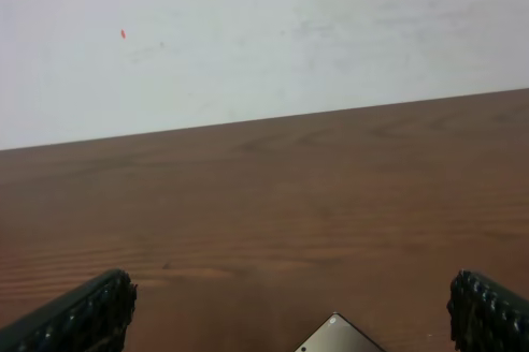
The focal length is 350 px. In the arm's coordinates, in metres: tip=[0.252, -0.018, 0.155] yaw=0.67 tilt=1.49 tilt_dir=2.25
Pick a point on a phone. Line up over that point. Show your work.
Phone: at (337, 341)
Where the gripper would land: below the picture
Error right in the picture ~ 0.016 m
Error up in the picture ~ 0.082 m
Picture right, in the arm's axes = (cos(yaw), sin(yaw)) = (cos(0.67), sin(0.67)) = (0.784, 0.621)
Picture up, in the arm's axes = (-sin(yaw), cos(yaw)) = (-0.621, 0.784)
Move = error right * picture right + error up * picture up = 0.016 * (0.784, 0.621) + 0.082 * (-0.621, 0.784) = (-0.038, 0.074) m
New position = tip + move = (0.252, -0.018) + (-0.038, 0.074) = (0.214, 0.056) m
Length of the move = sqrt((-0.038)**2 + 0.074**2) = 0.083 m
Lined up before the move (within 0.02 m)? 0.083 >= 0.02, so no
